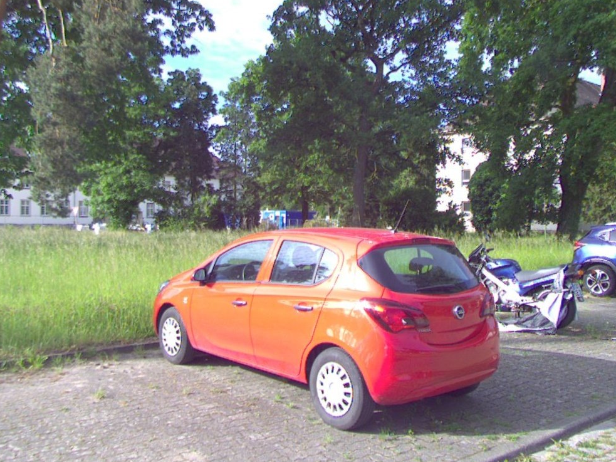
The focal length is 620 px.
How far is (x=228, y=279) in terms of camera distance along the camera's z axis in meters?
5.95

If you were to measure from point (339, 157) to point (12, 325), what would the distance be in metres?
31.4

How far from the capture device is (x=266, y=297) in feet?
17.9

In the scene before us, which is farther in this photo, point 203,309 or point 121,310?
point 121,310

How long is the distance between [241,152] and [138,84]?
25.0 metres

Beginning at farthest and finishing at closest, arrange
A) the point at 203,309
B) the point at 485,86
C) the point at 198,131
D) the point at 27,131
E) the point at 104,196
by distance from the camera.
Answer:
the point at 198,131, the point at 104,196, the point at 485,86, the point at 27,131, the point at 203,309

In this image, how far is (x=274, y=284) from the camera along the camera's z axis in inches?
214

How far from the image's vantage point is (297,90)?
1171 inches

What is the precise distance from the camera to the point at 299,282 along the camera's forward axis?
5190mm

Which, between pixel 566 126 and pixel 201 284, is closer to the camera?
pixel 201 284

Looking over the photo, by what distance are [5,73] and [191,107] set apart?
29806 mm

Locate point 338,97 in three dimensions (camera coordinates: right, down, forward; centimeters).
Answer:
(120, -526, 2543)

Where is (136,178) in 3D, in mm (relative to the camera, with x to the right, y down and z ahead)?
(-13543, -3962, 48318)

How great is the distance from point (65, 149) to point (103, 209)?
1205 inches

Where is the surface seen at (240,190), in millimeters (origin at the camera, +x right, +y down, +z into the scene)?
(-5667, -3224, 51794)

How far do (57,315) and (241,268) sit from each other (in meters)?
2.50

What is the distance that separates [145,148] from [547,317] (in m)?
46.2

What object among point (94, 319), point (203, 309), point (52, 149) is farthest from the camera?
point (52, 149)

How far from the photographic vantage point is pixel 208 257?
6.34m

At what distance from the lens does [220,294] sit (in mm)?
5985

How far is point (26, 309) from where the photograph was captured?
7.22 m

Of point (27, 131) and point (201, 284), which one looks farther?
point (27, 131)

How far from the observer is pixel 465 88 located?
2766cm
